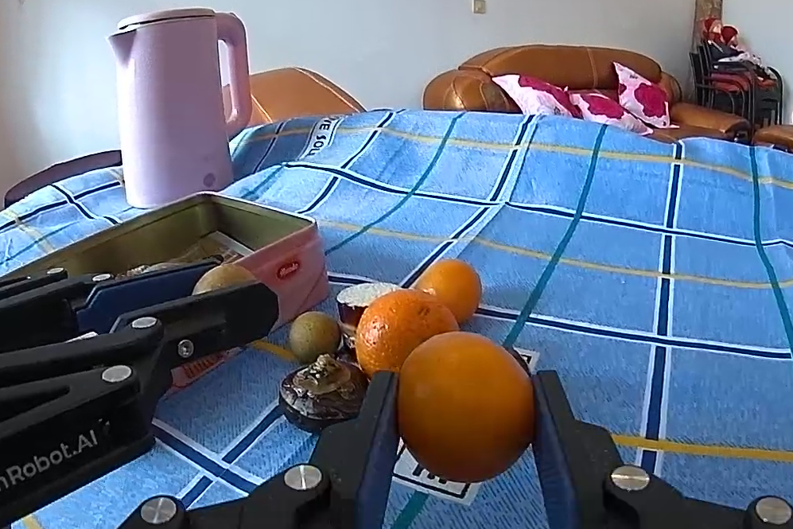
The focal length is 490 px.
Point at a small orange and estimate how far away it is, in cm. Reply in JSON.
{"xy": [465, 397], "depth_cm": 10.4}
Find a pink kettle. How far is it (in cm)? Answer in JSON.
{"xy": [174, 124], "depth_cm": 44.3}
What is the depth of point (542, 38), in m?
2.953
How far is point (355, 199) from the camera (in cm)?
44.8
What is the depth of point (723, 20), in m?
3.580
